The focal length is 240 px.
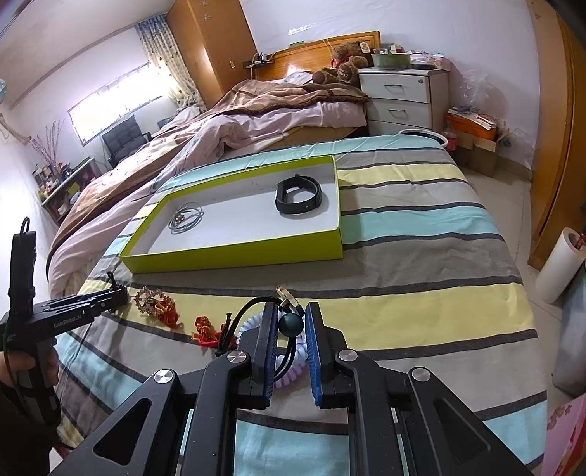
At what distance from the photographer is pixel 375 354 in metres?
0.138

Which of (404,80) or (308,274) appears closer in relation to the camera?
(308,274)

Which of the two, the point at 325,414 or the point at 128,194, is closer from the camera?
the point at 325,414

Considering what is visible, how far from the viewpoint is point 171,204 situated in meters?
0.365

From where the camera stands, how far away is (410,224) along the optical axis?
8.36 inches

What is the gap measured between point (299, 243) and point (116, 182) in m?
1.326

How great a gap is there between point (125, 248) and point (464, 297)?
38.1 cm

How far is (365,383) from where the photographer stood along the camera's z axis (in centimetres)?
6.2

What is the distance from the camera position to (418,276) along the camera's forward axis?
170 millimetres

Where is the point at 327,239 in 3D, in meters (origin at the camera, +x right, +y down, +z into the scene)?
(0.027, 0.001, 0.192)

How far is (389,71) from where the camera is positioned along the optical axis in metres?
0.890

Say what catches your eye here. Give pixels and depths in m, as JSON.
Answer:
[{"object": "dark bead", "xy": [291, 323], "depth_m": 0.118}]

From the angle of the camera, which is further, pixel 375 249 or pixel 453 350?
pixel 375 249

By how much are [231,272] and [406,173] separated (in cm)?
24.5

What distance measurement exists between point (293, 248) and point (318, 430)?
14.2 cm

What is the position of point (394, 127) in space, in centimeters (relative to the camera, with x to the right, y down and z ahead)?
(54.5, -59.7, 110.5)

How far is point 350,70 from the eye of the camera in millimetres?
1014

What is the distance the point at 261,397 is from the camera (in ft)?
0.202
